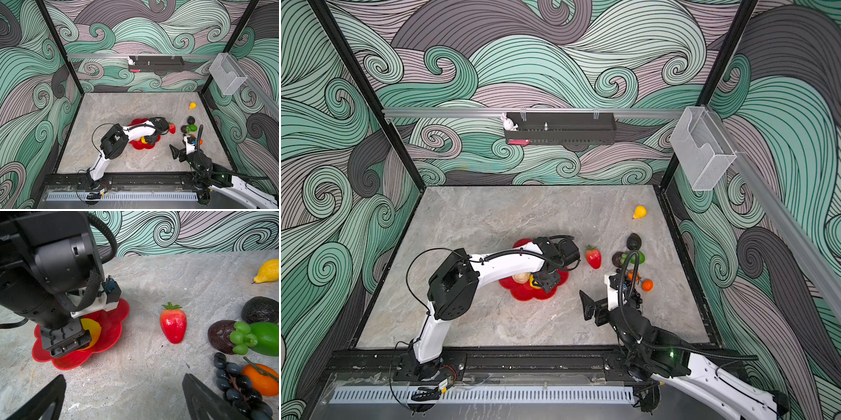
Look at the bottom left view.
Prompt: how far is the orange @ [261, 383] away from the gripper tips
Response: ~22.0 cm

Prompt: Is the gripper's aim off the strawberry @ [173, 325] by no more than 5 cm?
Response: no

Prompt: how far ahead along the gripper direction is the dark avocado @ [261, 310]
Response: ~14.1 cm

Prompt: How far must the fingertips go to be at the red flower-shaped fruit bowl @ [110, 325]?
Response: ~24.3 cm

Prompt: The gripper needs to line up with the dark brown fruit @ [219, 336]; what side-to-side move does that take?
Response: right by 17.5 cm

Prompt: I'm aiming for the dark avocado @ [261, 310]: left or right from here?
Response: right

